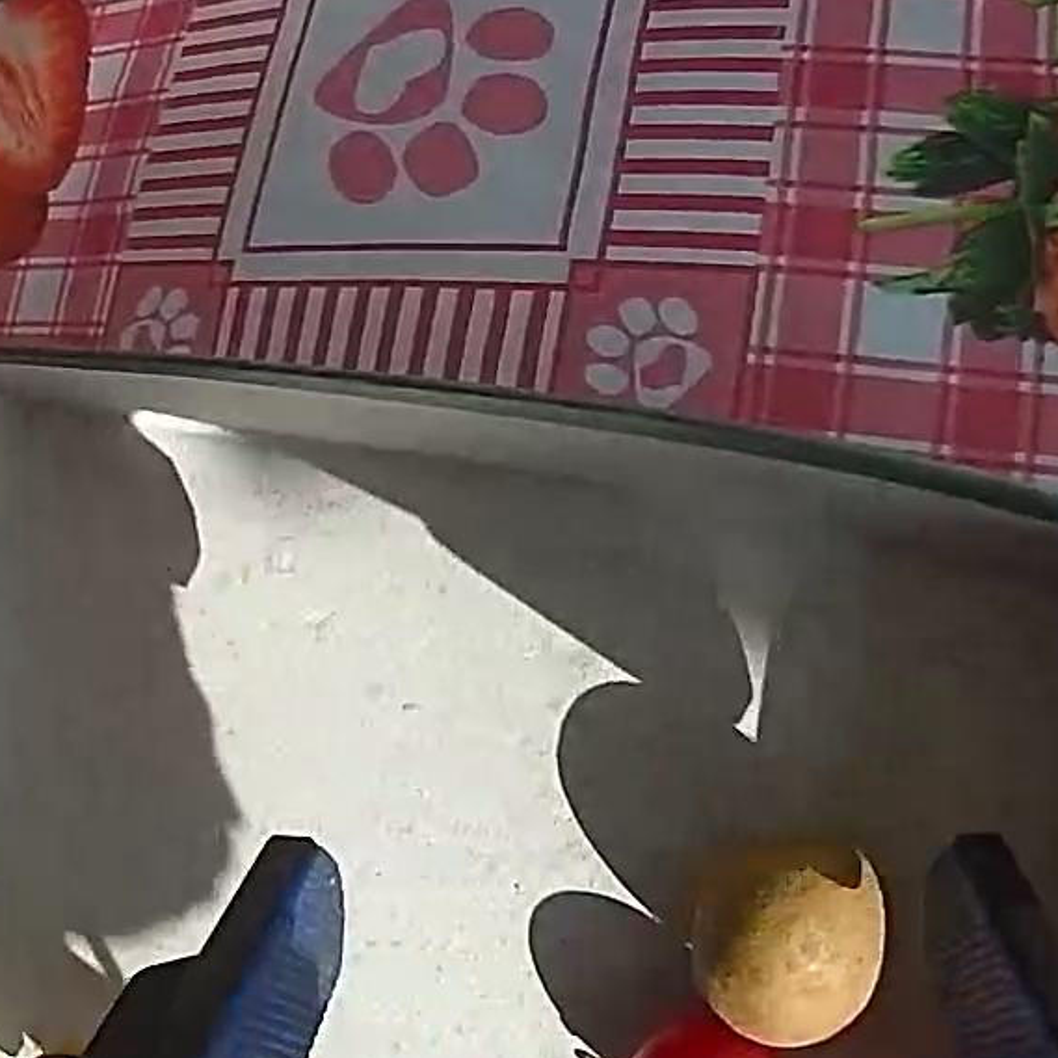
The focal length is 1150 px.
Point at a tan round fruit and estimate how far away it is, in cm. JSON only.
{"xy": [787, 923], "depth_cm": 13.3}
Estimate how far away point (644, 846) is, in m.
0.163
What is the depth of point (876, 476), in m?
0.129
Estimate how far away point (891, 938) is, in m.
0.151
